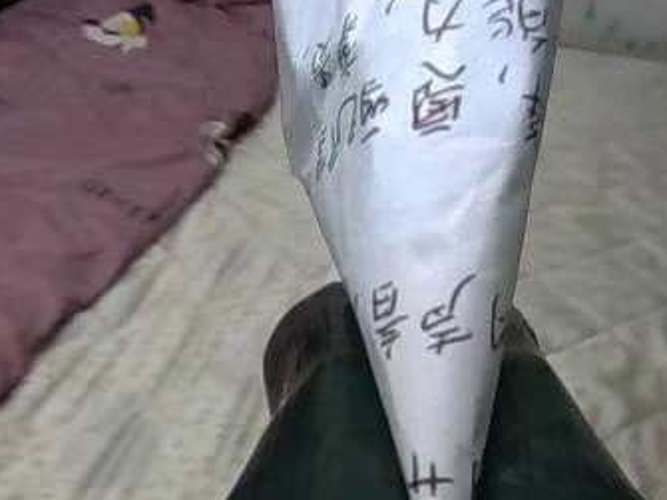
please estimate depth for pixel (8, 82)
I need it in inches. 40.0
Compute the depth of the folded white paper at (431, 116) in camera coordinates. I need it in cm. 6.7
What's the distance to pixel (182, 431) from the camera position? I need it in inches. 23.5
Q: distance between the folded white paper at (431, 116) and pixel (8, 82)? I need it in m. 1.050
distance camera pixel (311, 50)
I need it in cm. 9.7
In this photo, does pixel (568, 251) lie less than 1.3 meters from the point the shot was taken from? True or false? True
